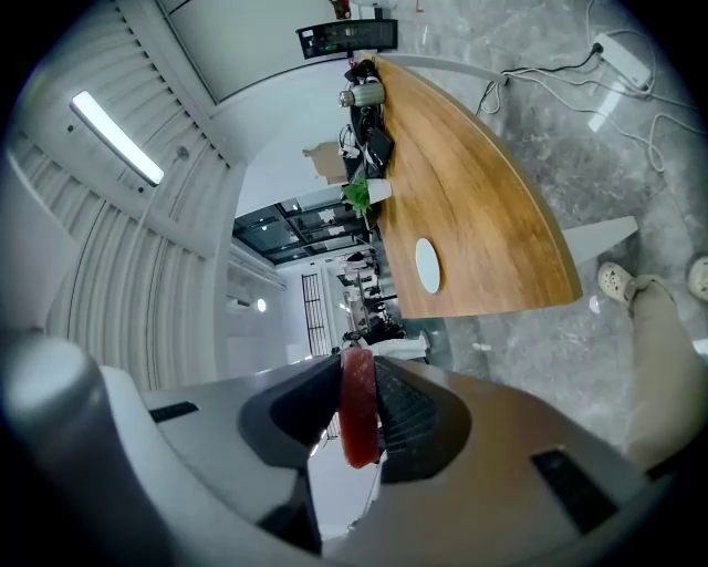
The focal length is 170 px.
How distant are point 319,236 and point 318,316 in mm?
2881

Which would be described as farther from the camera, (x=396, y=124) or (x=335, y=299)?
(x=335, y=299)

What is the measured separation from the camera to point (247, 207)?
11.474 ft

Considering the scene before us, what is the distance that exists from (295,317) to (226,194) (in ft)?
15.882

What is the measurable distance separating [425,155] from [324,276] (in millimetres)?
6232

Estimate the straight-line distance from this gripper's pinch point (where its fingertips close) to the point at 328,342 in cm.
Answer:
632.1

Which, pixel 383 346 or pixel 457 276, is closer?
pixel 457 276

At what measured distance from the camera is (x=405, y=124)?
1.165ft

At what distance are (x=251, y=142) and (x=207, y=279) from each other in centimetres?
249.4

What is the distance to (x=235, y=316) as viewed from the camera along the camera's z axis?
177.93 inches

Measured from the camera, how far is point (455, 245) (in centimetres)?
31.6

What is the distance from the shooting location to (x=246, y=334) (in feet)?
15.450

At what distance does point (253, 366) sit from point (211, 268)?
14.137ft

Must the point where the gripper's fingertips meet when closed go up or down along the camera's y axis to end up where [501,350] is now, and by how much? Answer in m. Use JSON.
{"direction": "down", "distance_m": 0.543}

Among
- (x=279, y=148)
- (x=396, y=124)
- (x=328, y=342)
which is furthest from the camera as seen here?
(x=328, y=342)

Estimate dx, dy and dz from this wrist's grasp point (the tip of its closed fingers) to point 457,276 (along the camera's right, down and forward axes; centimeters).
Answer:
(22.2, -5.7, 22.7)

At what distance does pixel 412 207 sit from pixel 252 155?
140.70 inches

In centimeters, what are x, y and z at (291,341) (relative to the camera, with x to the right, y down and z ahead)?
(-247.2, 237.1, 586.2)

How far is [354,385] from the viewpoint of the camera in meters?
0.094

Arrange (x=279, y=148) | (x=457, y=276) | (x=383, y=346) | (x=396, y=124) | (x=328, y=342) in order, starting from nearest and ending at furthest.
(x=457, y=276), (x=396, y=124), (x=383, y=346), (x=279, y=148), (x=328, y=342)

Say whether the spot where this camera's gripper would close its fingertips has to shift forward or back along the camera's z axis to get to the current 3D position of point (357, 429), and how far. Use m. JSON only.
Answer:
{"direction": "back", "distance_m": 0.023}

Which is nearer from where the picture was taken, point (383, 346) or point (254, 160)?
point (383, 346)

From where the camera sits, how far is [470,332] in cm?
144.2

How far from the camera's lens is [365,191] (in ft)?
2.245

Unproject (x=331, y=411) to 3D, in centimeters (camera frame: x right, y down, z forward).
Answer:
(-1.7, 8.4, 9.0)

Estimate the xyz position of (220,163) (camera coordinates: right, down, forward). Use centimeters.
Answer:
(-244.4, -205.4, 216.7)

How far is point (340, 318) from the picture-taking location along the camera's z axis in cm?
613.9
